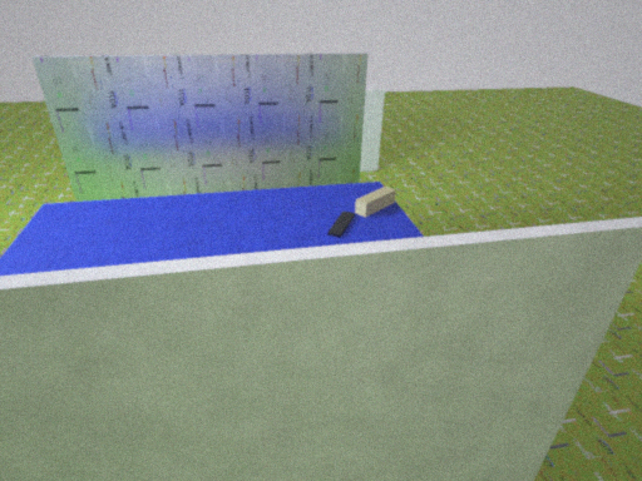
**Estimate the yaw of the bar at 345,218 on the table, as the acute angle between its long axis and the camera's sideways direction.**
70 degrees

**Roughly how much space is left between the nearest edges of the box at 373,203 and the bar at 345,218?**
1.4 centimeters

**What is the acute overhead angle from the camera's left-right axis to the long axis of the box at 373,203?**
45 degrees

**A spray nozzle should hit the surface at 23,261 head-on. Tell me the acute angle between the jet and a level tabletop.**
90 degrees

